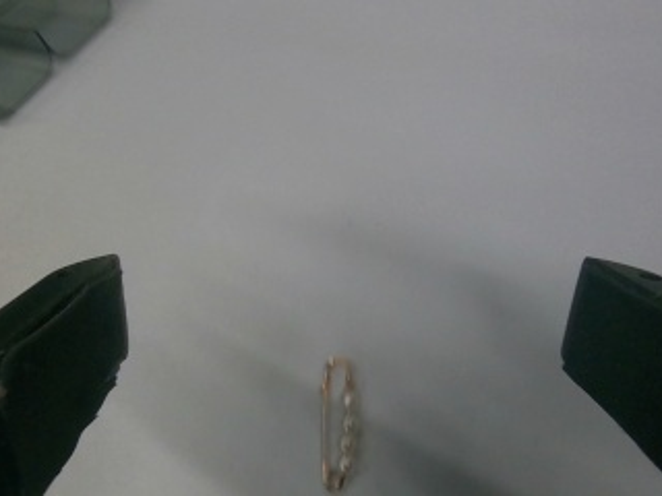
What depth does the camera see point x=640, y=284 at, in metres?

0.079m

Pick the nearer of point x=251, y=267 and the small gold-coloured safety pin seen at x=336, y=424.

The small gold-coloured safety pin seen at x=336, y=424

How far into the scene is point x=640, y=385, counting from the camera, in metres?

0.078m

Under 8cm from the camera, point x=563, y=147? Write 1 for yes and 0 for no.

0

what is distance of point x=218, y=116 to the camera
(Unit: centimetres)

22.0cm

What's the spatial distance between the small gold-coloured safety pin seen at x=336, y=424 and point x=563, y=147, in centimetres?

12.9cm

